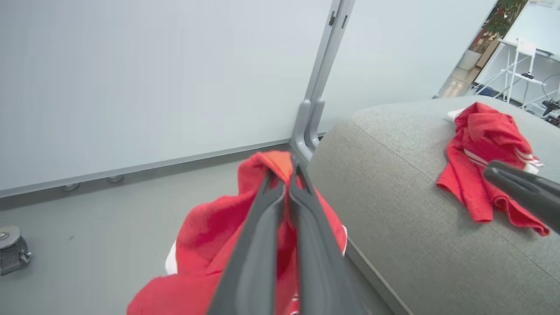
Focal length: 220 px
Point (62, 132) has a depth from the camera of 409 millimeters.
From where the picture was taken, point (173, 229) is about 510 millimeters away.
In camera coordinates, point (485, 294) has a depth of 275 millimeters.
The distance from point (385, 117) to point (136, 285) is 613 millimeters.
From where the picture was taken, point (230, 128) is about 625 millimeters away.
